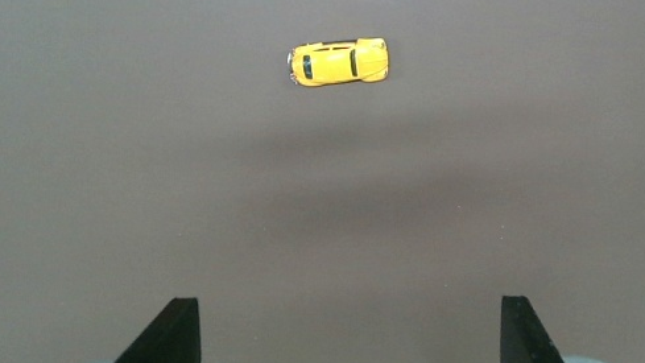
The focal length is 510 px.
To aim at the yellow beetle car, where should the TCP go, across and up or down? Roughly is fine.
Answer:
left 28 millimetres, up 83 millimetres
What is the projected distance from the fingertips to the yellow beetle car along the approach direction? Roughly is fine.
Answer:
about 397 millimetres
